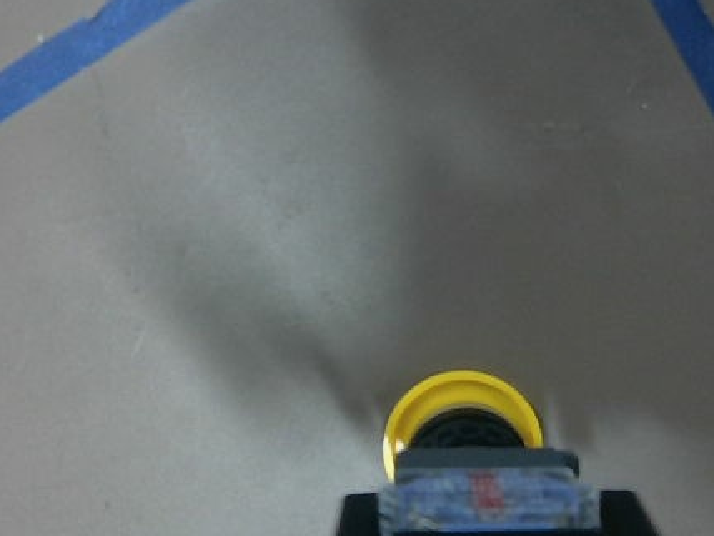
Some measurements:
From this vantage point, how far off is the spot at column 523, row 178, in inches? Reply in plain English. About 7.4 inches.
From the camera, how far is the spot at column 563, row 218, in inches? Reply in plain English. Roughly 7.4 inches from the viewpoint.
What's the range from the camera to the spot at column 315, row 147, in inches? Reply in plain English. 7.6 inches from the camera.
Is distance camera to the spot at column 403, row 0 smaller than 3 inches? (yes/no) No
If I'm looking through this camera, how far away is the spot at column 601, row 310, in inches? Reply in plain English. 7.5 inches or so.
